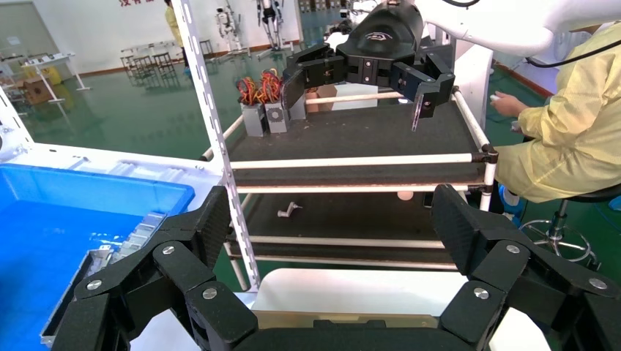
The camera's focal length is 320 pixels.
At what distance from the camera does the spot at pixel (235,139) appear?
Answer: Somewhere near 159.1 cm.
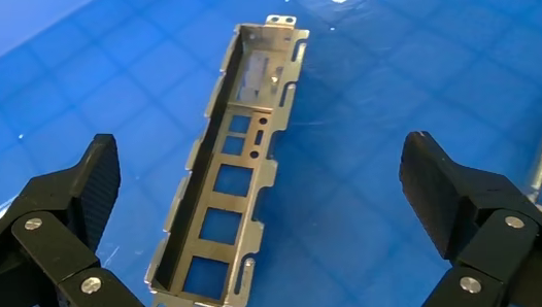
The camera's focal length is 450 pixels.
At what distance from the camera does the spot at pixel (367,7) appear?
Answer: Somewhere near 23.8 cm.
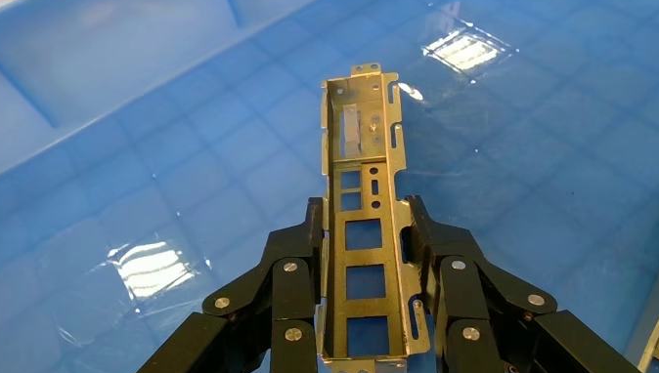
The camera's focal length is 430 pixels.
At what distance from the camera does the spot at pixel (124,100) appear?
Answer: Somewhere near 25.0 cm.
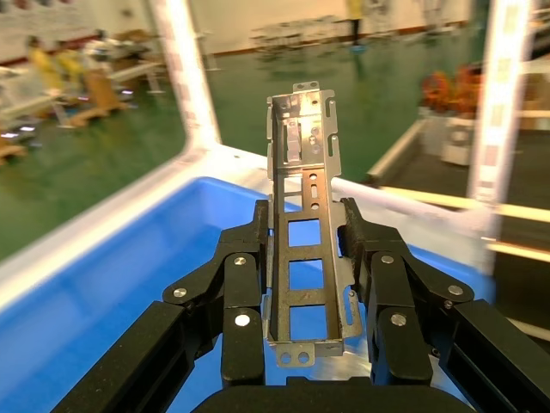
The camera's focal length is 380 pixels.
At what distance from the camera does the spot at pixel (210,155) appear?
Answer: Somewhere near 68.5 cm.
